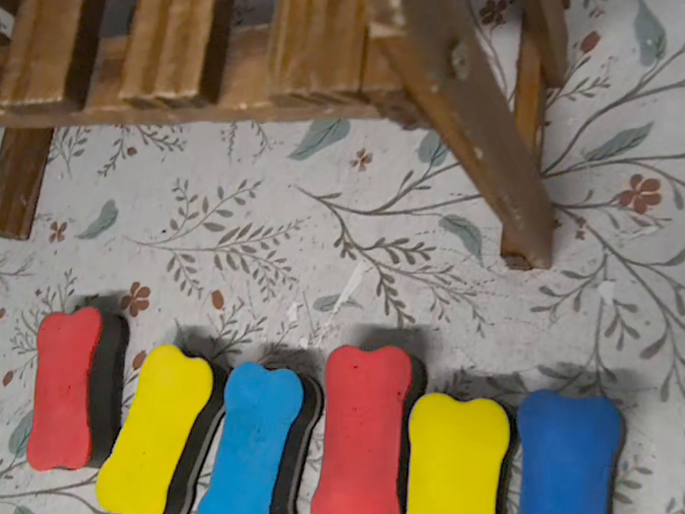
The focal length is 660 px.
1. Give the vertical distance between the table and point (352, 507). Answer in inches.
It's 0.8 inches up.
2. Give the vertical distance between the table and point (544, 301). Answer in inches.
Its height is 0.0 inches.
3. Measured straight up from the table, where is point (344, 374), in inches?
Its height is 0.8 inches.
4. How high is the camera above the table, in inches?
It's 10.4 inches up.
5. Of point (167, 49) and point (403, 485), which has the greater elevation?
It's point (167, 49).
